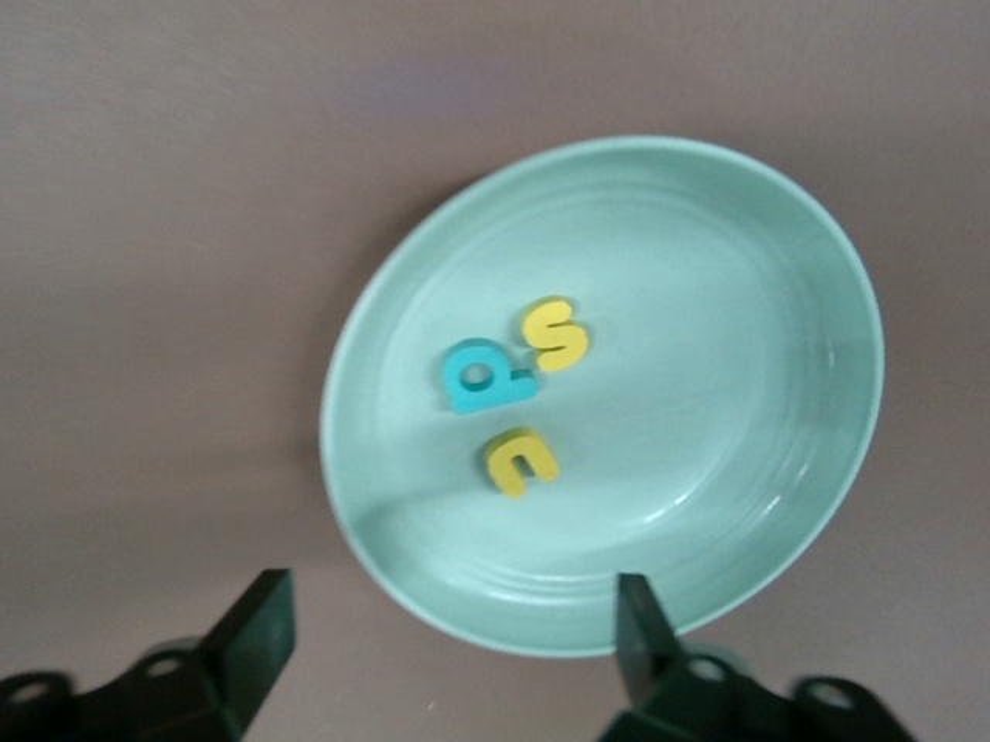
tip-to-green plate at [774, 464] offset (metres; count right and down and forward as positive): (0.123, -0.014, 0.079)
